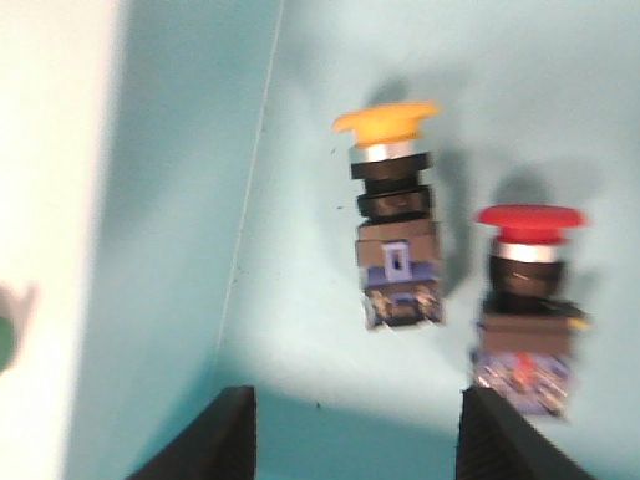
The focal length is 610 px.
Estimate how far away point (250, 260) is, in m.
0.260
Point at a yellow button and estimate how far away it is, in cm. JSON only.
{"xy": [387, 123], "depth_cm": 20.7}
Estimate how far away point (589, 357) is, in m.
0.246
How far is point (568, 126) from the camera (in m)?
0.235
